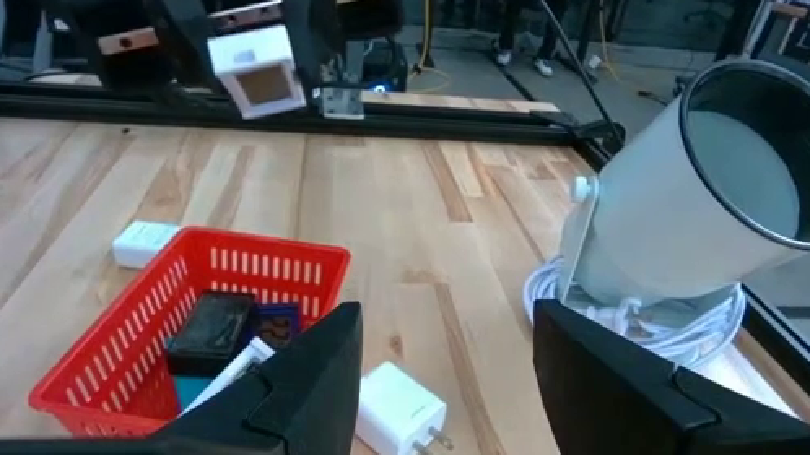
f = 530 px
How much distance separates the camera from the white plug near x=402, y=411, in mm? 280
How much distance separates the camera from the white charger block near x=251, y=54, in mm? 233
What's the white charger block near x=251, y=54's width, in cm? 3.4
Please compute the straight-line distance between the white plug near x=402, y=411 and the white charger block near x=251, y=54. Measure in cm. 19.1
